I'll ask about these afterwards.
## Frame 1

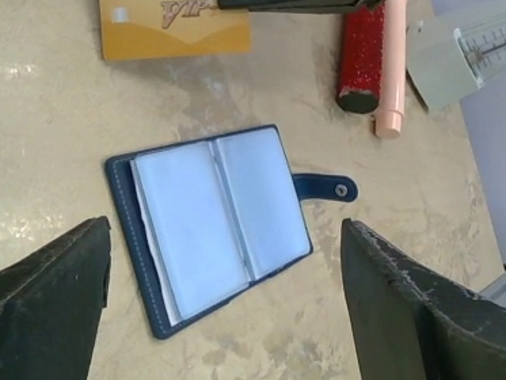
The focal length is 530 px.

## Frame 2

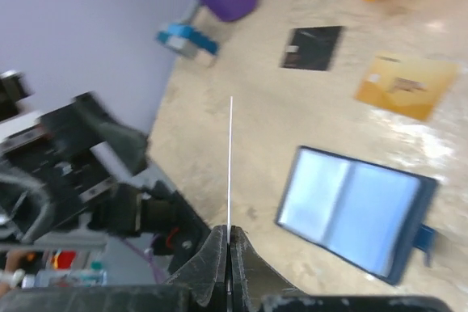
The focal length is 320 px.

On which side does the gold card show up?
right
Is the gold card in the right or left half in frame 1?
left
